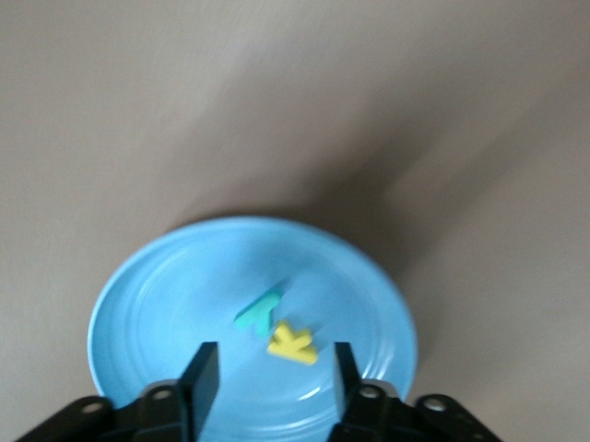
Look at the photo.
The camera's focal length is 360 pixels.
Report the depth value at the point at (12, 331).
Answer: Approximately 23.3 cm.
Give the depth of the blue plate at (147, 304) relative to the camera.
Answer: Approximately 21.6 cm.
Along the viewing direction, how far away is the point at (280, 389)?
Answer: Approximately 24.2 cm.
